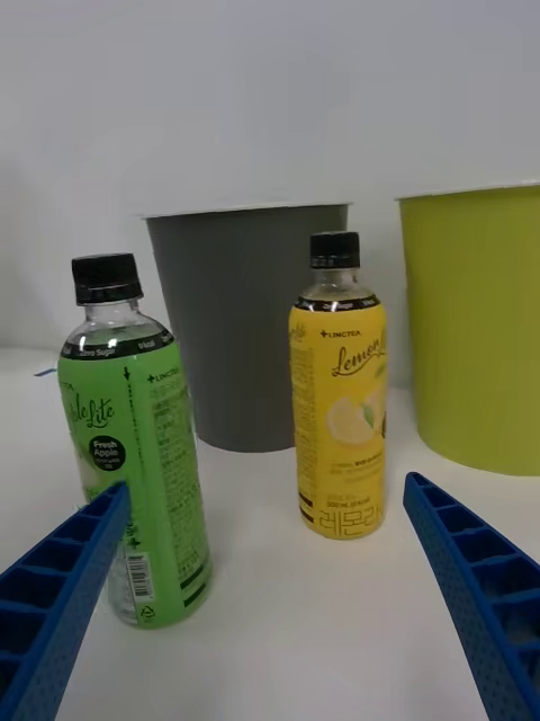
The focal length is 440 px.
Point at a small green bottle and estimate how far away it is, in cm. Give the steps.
Location: (135, 451)
Edge pixels: (76, 452), (191, 427)
Apparent span = √((191 - 76)² + (452 - 427)²) = 118 px
Actual span ≈ 5.8 cm
Distance = focal length · actual span / apparent span = 440 · 5.8 / 118 = 21.6 cm
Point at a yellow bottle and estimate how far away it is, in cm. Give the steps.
Location: (336, 406)
Edge pixels: (334, 233), (343, 538)
Apparent span = √((343 - 334)² + (538 - 233)²) = 305 px
Actual span ≈ 20.4 cm
Distance = focal length · actual span / apparent span = 440 · 20.4 / 305 = 29.4 cm
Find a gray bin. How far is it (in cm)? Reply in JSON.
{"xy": [250, 321], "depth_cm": 38.1}
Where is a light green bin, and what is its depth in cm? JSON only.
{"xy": [477, 321], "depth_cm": 33.5}
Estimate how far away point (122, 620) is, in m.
0.254
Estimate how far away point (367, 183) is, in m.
0.499
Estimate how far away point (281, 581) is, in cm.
27.7
